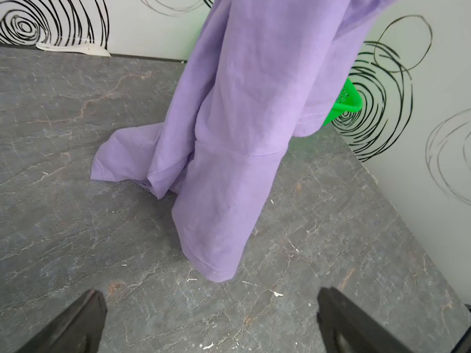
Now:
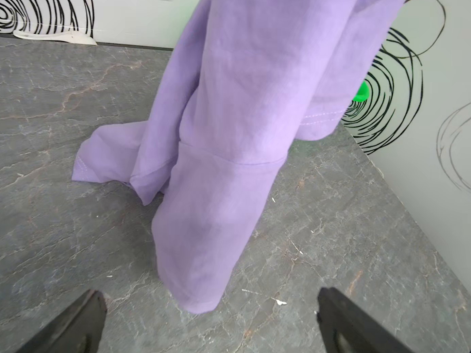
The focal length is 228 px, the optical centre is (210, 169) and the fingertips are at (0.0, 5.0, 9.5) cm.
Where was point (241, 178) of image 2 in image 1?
[254, 167]
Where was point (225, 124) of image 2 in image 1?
[239, 126]
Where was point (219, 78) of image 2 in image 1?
[233, 91]
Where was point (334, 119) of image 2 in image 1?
[320, 118]
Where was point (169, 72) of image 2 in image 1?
[183, 80]
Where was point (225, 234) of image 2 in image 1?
[241, 213]
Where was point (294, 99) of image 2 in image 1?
[293, 106]
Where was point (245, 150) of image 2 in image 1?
[257, 145]
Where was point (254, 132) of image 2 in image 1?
[264, 131]
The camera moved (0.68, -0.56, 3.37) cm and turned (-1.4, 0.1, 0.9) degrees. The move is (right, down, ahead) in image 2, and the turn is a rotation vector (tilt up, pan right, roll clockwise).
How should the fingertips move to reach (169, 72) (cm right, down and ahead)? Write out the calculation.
Same point in image 1: (183, 80)
Lens distortion: small, but non-square pixels can throw off triangulation
Depth: about 15.9 cm
Right of the camera: about -2.8 cm
Down from the camera: about -6.3 cm
From the fingertips = (right, down, depth) - fingertips = (-2.8, -6.3, 15.9) - (0.0, 5.0, 9.5) = (-2.8, -11.3, 6.4) cm
Would the fingertips close on that exact spot? no
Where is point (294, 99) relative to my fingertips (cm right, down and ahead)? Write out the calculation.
Same point in image 1: (293, 106)
Lens distortion: small
With the camera's turn undone = (293, 106) rotated by (1.4, -0.1, -0.9) degrees = (292, 99)
Parallax in x = 292 - 294 = -2 px, too small to triangulate
Depth: about 11.3 cm
Right of the camera: about 4.2 cm
Down from the camera: about -3.2 cm
From the fingertips = (right, down, depth) - fingertips = (4.2, -3.2, 11.3) - (0.0, 5.0, 9.5) = (4.2, -8.2, 1.8) cm
Would the fingertips close on that exact spot? no
